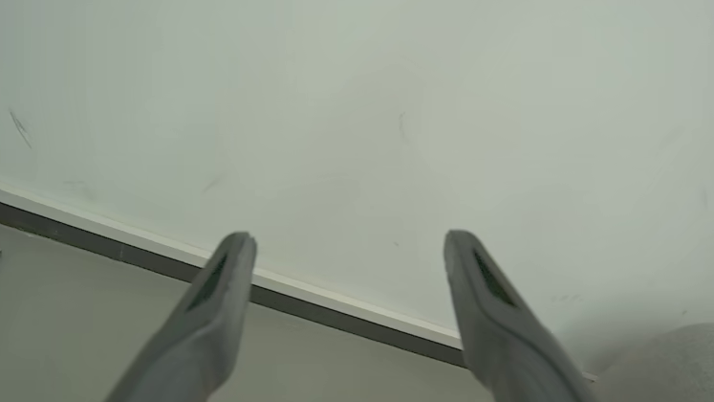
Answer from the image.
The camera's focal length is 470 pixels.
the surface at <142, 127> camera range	62.1 cm
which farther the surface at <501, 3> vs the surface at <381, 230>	The surface at <381, 230>
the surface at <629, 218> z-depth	67.7 cm
